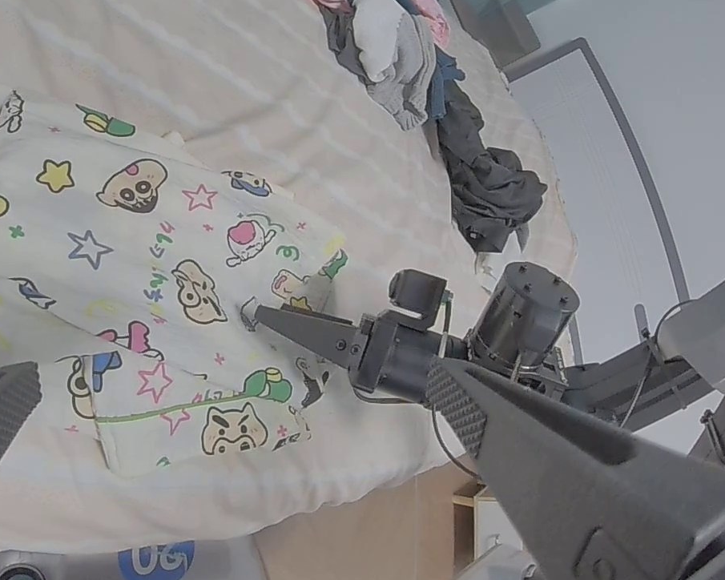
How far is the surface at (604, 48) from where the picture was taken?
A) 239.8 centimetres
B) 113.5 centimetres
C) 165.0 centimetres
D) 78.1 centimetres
C) 165.0 centimetres
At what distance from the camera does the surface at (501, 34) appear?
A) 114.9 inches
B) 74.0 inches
B) 74.0 inches
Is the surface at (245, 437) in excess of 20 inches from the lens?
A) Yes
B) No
B) No
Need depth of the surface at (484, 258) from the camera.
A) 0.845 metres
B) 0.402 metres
A) 0.845 metres
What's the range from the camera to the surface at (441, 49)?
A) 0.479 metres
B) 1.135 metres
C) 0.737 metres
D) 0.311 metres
C) 0.737 metres
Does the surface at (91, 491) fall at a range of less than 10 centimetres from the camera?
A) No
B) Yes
A) No
